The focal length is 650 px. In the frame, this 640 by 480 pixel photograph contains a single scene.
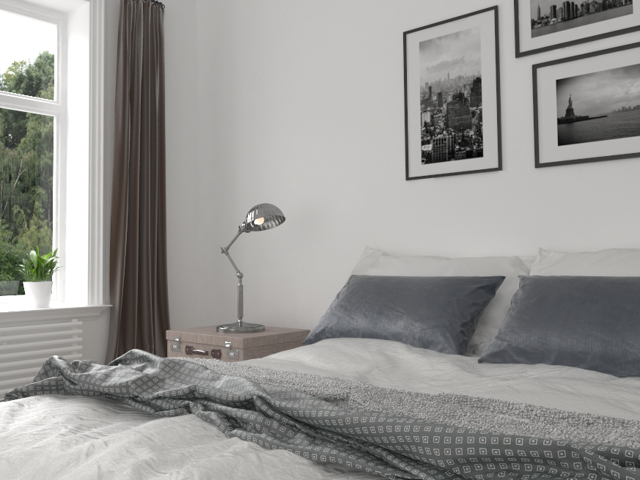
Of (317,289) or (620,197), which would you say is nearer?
(620,197)

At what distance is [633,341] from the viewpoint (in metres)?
2.11

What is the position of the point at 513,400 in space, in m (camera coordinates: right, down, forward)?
(0.51, 0.42, 1.72)

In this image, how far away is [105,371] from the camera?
6.52ft

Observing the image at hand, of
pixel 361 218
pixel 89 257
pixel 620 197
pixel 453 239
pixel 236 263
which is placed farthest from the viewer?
pixel 236 263

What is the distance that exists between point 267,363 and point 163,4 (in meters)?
3.00

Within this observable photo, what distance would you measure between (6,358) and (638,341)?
3.10 meters

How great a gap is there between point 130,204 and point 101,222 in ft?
0.69

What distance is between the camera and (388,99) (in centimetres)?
359

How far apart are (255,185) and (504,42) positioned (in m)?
1.84

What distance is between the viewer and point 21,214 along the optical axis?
4072 mm

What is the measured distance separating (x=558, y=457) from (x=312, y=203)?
2.97 metres

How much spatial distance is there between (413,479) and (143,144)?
346 centimetres

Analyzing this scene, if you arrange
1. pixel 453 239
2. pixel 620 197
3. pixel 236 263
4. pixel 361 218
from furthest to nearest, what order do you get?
pixel 236 263, pixel 361 218, pixel 453 239, pixel 620 197

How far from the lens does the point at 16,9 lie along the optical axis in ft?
13.3

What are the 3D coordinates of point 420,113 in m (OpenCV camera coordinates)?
(0.53, -0.67, 3.44)

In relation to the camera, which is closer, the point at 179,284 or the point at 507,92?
the point at 507,92

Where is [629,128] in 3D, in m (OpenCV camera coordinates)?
(1.31, -0.47, 2.76)

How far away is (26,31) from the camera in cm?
412

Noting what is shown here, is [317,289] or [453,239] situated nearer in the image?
[453,239]

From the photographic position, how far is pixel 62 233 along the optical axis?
13.9 feet

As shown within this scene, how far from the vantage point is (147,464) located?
1358 millimetres

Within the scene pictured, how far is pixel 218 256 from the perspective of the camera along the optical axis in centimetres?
450
